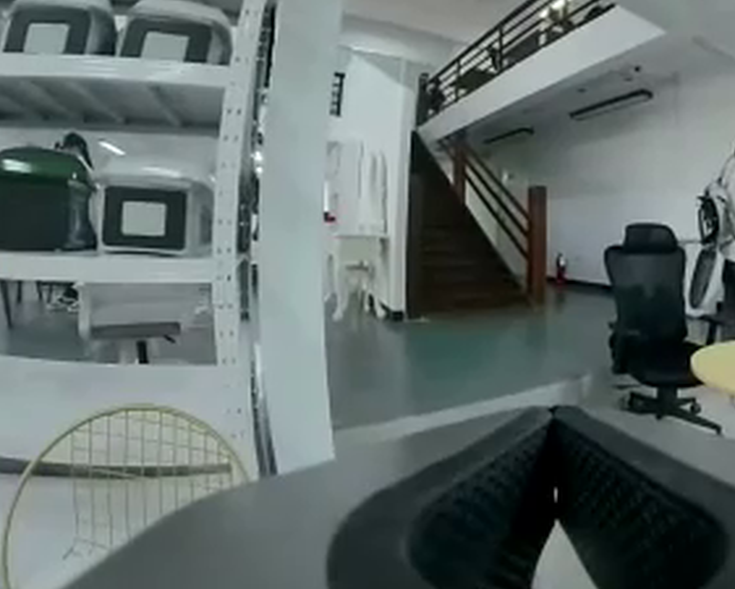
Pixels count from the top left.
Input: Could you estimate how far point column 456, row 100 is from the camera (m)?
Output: 5.682
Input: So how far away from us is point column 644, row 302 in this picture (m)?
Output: 1.769
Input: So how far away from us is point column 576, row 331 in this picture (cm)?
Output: 276.7
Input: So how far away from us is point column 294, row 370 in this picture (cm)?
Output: 145.1
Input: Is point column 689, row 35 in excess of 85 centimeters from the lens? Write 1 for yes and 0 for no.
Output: 1
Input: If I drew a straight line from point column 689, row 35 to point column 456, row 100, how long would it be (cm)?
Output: 419.1
